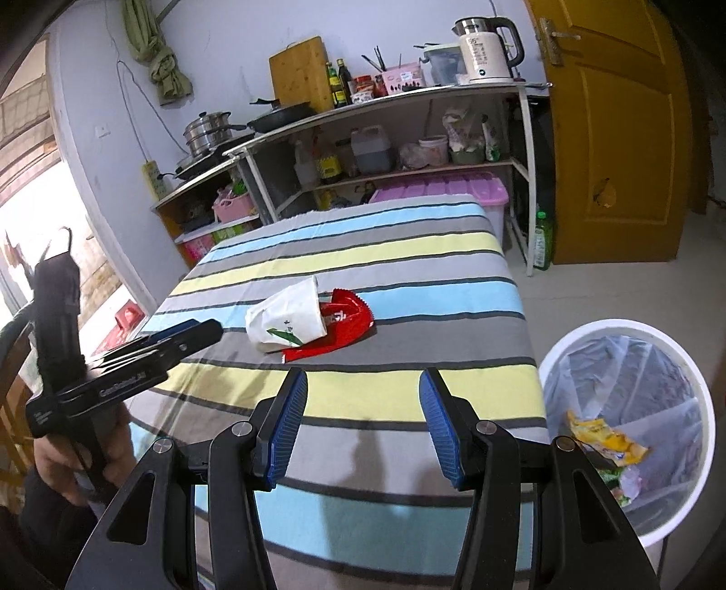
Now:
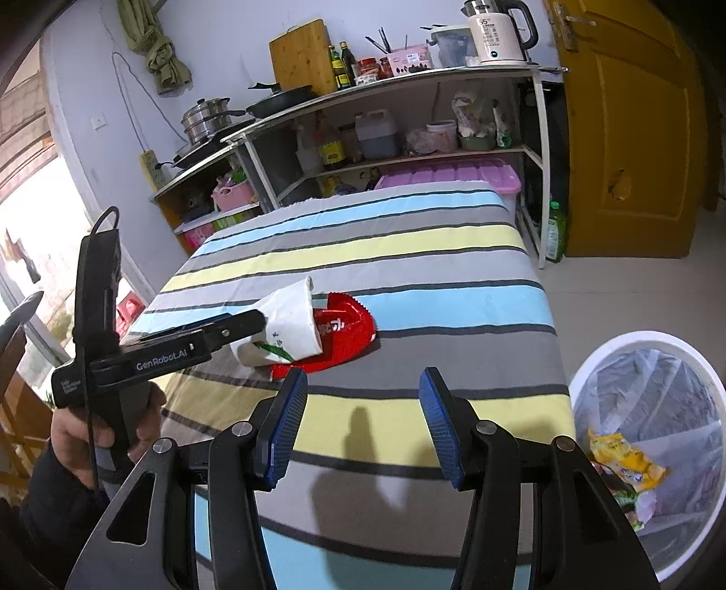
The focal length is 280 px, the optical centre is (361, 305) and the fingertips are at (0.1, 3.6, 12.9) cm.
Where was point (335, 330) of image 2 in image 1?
[338, 320]
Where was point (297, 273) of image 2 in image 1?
[302, 276]
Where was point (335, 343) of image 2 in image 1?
[338, 331]
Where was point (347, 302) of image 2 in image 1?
[348, 297]
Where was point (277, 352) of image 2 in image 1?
[288, 338]
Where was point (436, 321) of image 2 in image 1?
[423, 310]
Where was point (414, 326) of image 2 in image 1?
[404, 315]
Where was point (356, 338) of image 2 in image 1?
[356, 326]
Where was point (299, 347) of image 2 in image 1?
[307, 332]
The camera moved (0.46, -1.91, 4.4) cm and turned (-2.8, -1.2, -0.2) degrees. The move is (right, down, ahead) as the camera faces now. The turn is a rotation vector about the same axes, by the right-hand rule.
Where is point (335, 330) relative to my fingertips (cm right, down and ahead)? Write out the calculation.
In image 1: (338, 320)
Lens distortion: small
Corrected for the turn = (338, 320) rotated by (2.8, 1.2, 0.2) degrees = (344, 306)
Parallax in y = 306 − 330 = -24 px
Pixels from centre = 306 − 305 = 1 px
Depth = (focal length × move down − pixels from centre × move ahead) ÷ parallax = (280 × (-1.91) − 1 × 4.4) ÷ (-24) = (-534.8 − 4.4) ÷ (-24) = -539.2 ÷ (-24) = 22.5 cm
Right of the camera = (x − centre x) × depth ÷ focal length = (335 − 361) × 22.5 ÷ 280 = -2.1 cm
Down from the camera = (y − centre y) × depth ÷ focal length = (330 − 305) × 22.5 ÷ 280 = 2.0 cm
Offset = (right, down, depth) − fingertips = (-2.1, 2.0, 22.5) − (0.1, 3.6, 12.9) = (-2.2, -1.6, 9.6) cm
Between the fingers? no
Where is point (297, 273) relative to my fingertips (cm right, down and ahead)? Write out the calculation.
In image 1: (302, 276)
Lens distortion: small
Corrected for the turn = (302, 276) rotated by (2.8, 1.2, 0.2) degrees = (308, 262)
Parallax in x = 308 − 297 = 11 px
Pixels from centre = 308 − 361 = -53 px
Depth = (focal length × move right − pixels from centre × move ahead) ÷ parallax = (280 × 0.46 − (-53) × 4.4) ÷ 11 = (128.8 − (-233.2)) ÷ 11 = 362 ÷ 11 = 32.9 cm
Right of the camera = (x − centre x) × depth ÷ focal length = (297 − 361) × 32.9 ÷ 280 = -7.5 cm
Down from the camera = (y − centre y) × depth ÷ focal length = (273 − 305) × 32.9 ÷ 280 = -3.8 cm
Offset = (right, down, depth) − fingertips = (-7.5, -3.8, 32.9) − (0.1, 3.6, 12.9) = (-7.6, -7.4, 20.0) cm
Between the fingers? no
